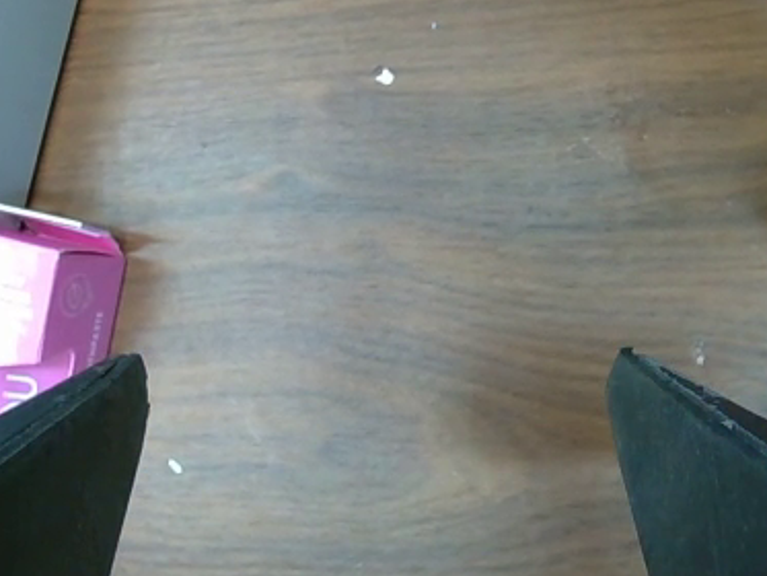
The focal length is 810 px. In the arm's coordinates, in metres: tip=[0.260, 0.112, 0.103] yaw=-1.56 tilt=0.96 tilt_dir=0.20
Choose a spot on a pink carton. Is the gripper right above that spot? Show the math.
Pink carton: pixel (40, 278)
Where the gripper would land: (459, 349)
Error right in the picture ≈ -0.118 m
Error up in the picture ≈ 0.019 m
Picture right, in the arm's axes = (cos(yaw), sin(yaw)) = (cos(-1.56), sin(-1.56)) = (0.011, -1.000)
Picture up, in the arm's axes = (-sin(yaw), cos(yaw)) = (1.000, 0.011)
Move = error right × picture right + error up × picture up = -0.118 × (0.011, -1.000) + 0.019 × (1.000, 0.011) = (0.018, 0.118) m
Goal = tip + move = (0.260, 0.112) + (0.018, 0.118) = (0.278, 0.230) m
Distance to move = √(0.018² + 0.118²) = 0.119 m
Lined up (within 0.02 m)? 0.119 ≥ 0.02, so no
